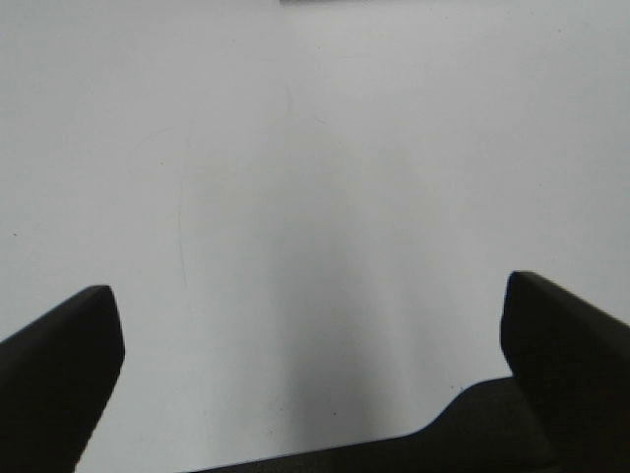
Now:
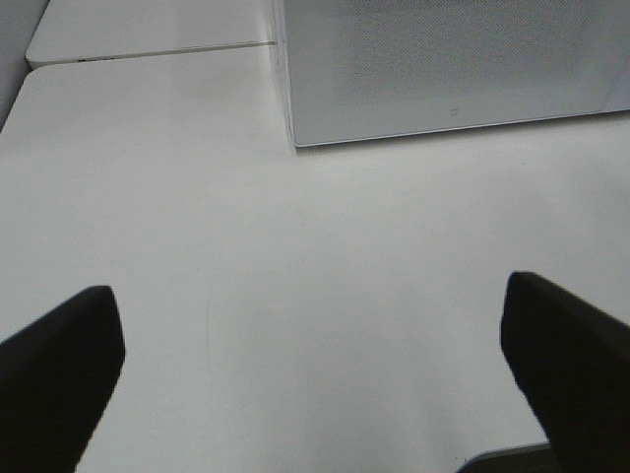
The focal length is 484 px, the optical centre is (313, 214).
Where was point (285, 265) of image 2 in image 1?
[267, 170]
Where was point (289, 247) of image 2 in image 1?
[271, 146]
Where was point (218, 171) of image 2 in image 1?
[173, 31]
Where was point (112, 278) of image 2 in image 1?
[54, 182]
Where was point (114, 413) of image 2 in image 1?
hidden
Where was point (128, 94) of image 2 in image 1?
out of view
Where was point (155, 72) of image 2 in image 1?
out of view
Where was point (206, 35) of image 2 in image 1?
out of view
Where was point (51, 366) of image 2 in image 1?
on the gripper
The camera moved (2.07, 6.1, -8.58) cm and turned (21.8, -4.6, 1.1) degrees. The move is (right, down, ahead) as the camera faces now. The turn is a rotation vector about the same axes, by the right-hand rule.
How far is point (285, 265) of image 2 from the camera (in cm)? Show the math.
Same point in image 1: (267, 170)
Lens distortion: small
Corrected for the turn = (267, 170) rotated by (-21.8, 4.6, -1.1) degrees = (306, 359)
Shift in y = 359 - 265 = 94 px
Pixels from centre = 359 - 214 = 145 px
Depth = (focal length · move down - pixels from centre · move ahead) / shift = (484 · 6.1 - 145 · (-8.58)) / 94 = (2952.4 - (-1244.1)) / 94 = 4196.5 / 94 = 44.6 cm
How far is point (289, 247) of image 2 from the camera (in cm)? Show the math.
Same point in image 1: (271, 146)
Lens distortion: small
Corrected for the turn = (271, 146) rotated by (-21.8, 4.6, -1.1) degrees = (310, 333)
Shift in y = 333 - 247 = 86 px
Pixels from centre = 333 - 214 = 119 px
Depth = (focal length · move down - pixels from centre · move ahead) / shift = (484 · 6.1 - 119 · (-8.58)) / 86 = (2952.4 - (-1021.02)) / 86 = 3973.42 / 86 = 46.2 cm
